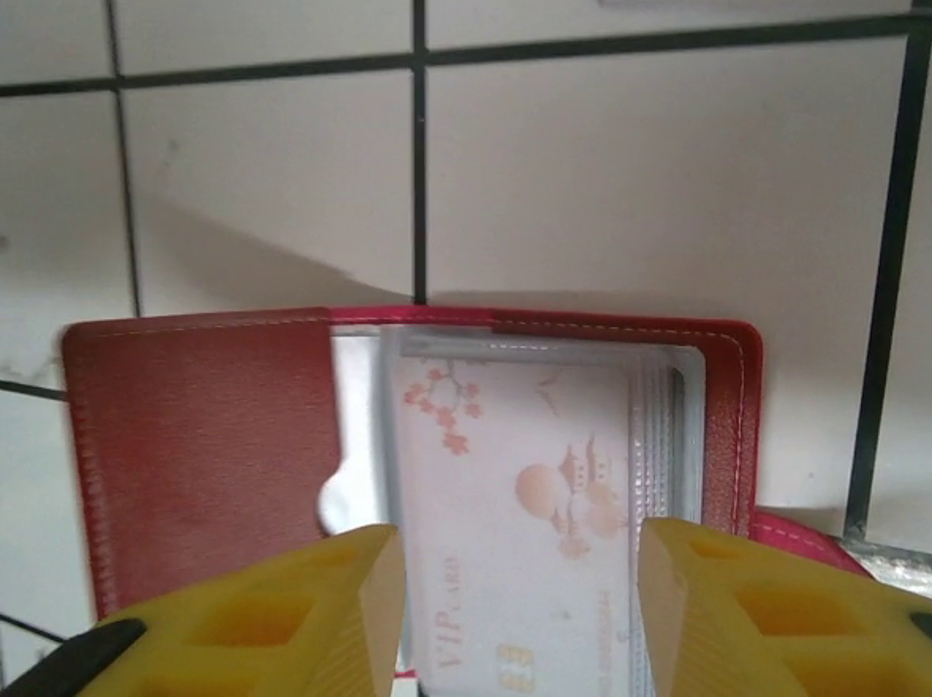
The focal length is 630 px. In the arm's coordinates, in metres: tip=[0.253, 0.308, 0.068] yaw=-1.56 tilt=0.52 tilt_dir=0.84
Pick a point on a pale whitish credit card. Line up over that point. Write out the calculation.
Pale whitish credit card: at (515, 448)
Where the gripper would land: (597, 462)
Error right in the image ≈ -0.019 m
Error up in the image ≈ 0.001 m
Image right, in the arm's axes = (cos(yaw), sin(yaw)) = (cos(-1.56), sin(-1.56)) = (0.011, -1.000)
Image up, in the arm's axes = (-sin(yaw), cos(yaw)) = (1.000, 0.011)
Move = error right × image right + error up × image up = -0.019 × (0.011, -1.000) + 0.001 × (1.000, 0.011) = (0.001, 0.019) m
Target = tip + move = (0.253, 0.308) + (0.001, 0.019) = (0.254, 0.327) m
Length of the move = √(0.001² + 0.019²) = 0.019 m
Lined up to begin with (within 0.02 m)? 0.019 < 0.02, so yes
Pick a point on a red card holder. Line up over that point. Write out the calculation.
Red card holder: at (206, 413)
Where the gripper would land: (597, 462)
Error right in the image ≈ -0.089 m
Error up in the image ≈ 0.008 m
Image right, in the arm's axes = (cos(yaw), sin(yaw)) = (cos(-1.56), sin(-1.56)) = (0.011, -1.000)
Image up, in the arm's axes = (-sin(yaw), cos(yaw)) = (1.000, 0.011)
Move = error right × image right + error up × image up = -0.089 × (0.011, -1.000) + 0.008 × (1.000, 0.011) = (0.007, 0.089) m
Target = tip + move = (0.253, 0.308) + (0.007, 0.089) = (0.260, 0.397) m
Length of the move = √(0.007² + 0.089²) = 0.089 m
Lined up to begin with (within 0.02 m)? 0.089 ≥ 0.02, so no
